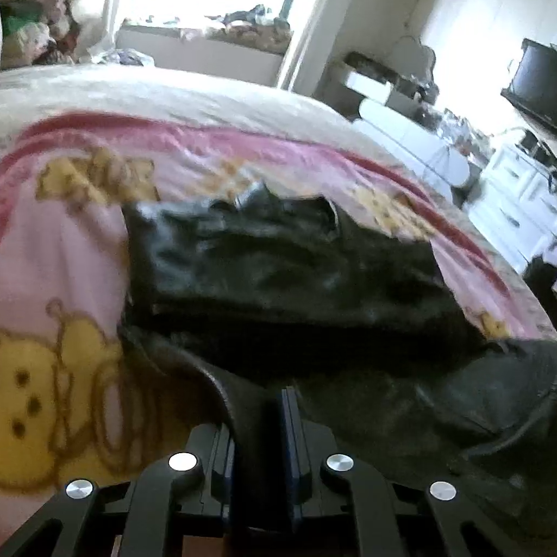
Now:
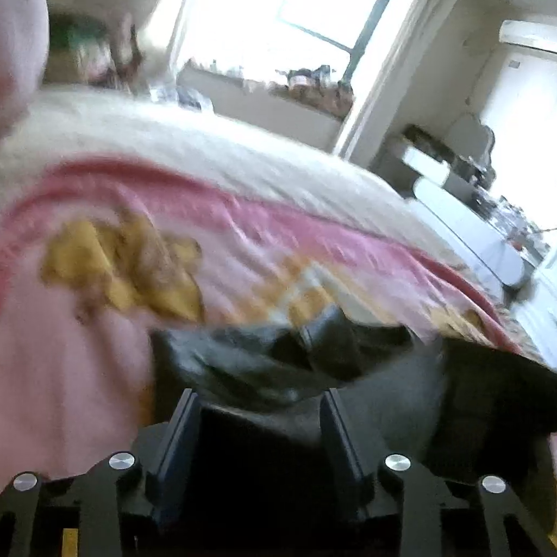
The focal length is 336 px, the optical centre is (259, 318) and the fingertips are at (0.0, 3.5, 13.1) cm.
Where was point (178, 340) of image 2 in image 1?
[140, 205]
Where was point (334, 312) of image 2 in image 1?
[259, 186]
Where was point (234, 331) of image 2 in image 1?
[182, 202]
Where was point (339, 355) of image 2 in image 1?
[263, 210]
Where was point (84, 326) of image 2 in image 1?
[74, 217]
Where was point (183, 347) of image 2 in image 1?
[145, 208]
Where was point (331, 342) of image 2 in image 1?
[257, 203]
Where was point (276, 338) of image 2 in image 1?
[214, 203]
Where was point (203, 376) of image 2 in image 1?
[159, 219]
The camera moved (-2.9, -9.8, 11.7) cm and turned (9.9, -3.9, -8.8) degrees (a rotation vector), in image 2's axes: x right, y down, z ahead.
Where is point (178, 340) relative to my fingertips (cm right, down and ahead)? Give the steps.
In image 1: (140, 205)
Lens distortion: too large to triangulate
Estimated depth ≈ 26.0 cm
Right of the camera ≈ -6.4 cm
Down from the camera ≈ 1.8 cm
Offset = (right, down, depth) - fingertips = (-6.4, 1.8, 26.0) - (0.0, 3.5, 13.1) = (-6.4, -1.7, 12.9) cm
Between the fingers? no
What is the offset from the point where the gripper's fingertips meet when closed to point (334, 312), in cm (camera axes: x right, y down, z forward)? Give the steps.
In image 1: (259, 186)
Lens distortion: too large to triangulate
Estimated depth ≈ 36.3 cm
Right of the camera = (x - centre x) × depth / focal length = (334 - 259) × 36.3 / 336 = 8.1 cm
Down from the camera = (y - centre y) × depth / focal length = (312 - 318) × 36.3 / 336 = -0.6 cm
Offset = (right, down, depth) - fingertips = (8.1, -0.6, 36.3) - (0.0, 3.5, 13.1) = (8.1, -4.1, 23.2) cm
Between the fingers? no
